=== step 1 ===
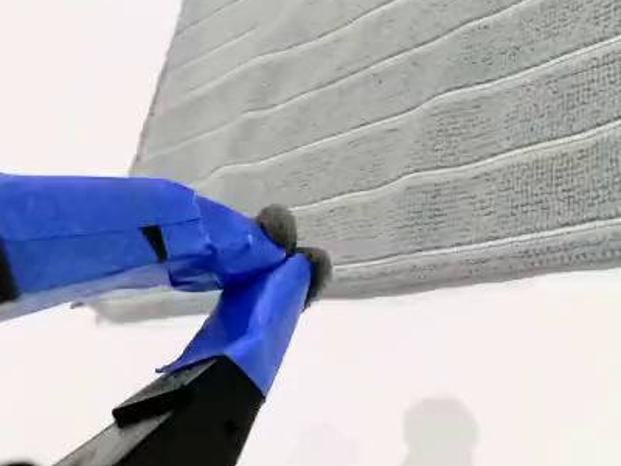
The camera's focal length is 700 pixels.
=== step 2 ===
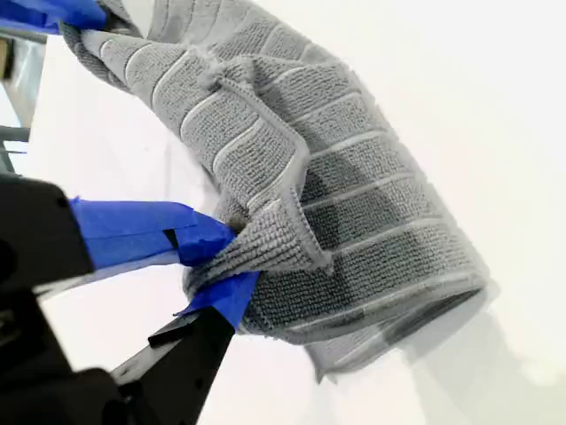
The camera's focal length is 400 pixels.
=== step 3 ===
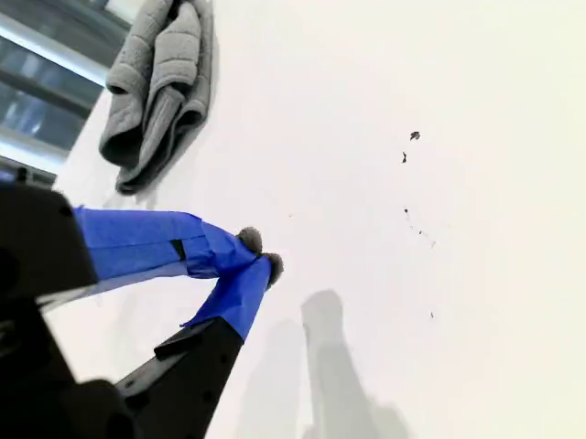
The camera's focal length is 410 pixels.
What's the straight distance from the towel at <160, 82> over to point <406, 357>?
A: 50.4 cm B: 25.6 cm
B: 25.6 cm
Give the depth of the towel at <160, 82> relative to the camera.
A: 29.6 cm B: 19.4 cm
A: 29.6 cm
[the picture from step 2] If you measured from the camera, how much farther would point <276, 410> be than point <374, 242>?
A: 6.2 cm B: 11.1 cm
B: 11.1 cm
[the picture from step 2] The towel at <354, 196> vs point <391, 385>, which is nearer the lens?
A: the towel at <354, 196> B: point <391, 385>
A: the towel at <354, 196>
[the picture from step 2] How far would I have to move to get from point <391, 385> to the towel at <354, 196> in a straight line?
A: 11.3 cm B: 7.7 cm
A: 11.3 cm
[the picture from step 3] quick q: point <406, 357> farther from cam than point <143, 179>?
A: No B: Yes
A: No
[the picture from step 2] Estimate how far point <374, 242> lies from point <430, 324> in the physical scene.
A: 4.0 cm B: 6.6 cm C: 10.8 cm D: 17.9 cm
B: 6.6 cm
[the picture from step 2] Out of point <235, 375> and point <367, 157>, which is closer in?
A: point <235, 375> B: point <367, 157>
B: point <367, 157>
